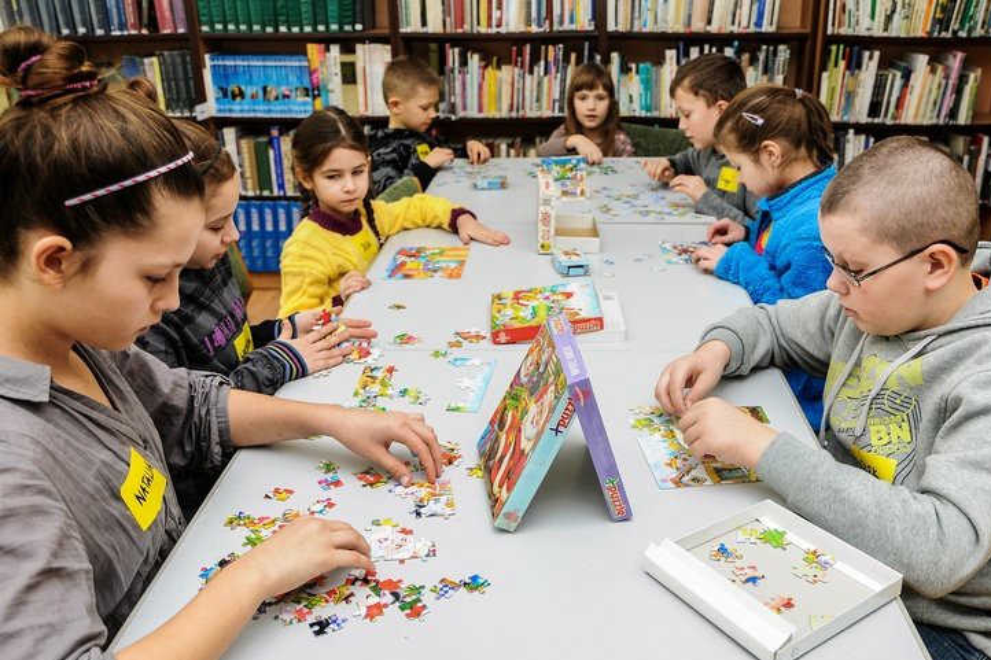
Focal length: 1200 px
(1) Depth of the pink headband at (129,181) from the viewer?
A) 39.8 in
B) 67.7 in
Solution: A) 39.8 in
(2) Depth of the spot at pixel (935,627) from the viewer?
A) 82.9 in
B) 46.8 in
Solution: B) 46.8 in
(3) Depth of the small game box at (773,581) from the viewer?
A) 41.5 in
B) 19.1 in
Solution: A) 41.5 in
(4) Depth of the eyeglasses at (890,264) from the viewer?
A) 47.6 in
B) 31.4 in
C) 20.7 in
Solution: A) 47.6 in
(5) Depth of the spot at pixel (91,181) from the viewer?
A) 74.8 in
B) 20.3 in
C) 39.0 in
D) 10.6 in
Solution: C) 39.0 in
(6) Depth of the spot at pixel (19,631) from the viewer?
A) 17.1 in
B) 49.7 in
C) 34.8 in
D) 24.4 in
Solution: C) 34.8 in
